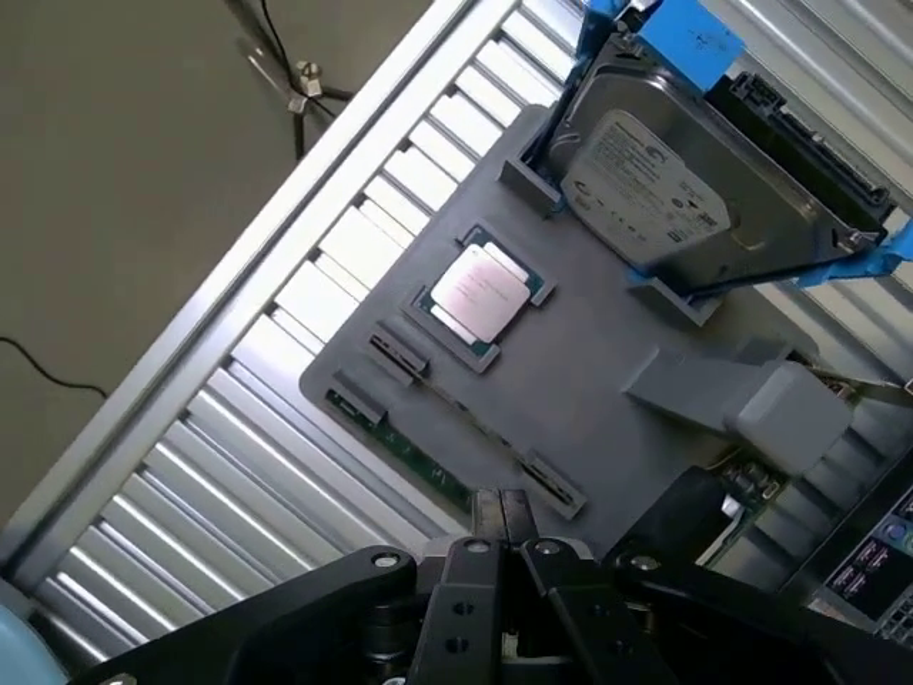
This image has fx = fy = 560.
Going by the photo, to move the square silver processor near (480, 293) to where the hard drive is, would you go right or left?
Right
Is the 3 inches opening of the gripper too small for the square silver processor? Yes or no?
No
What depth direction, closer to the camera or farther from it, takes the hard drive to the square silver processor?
Farther
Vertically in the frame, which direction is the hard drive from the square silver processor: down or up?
Up
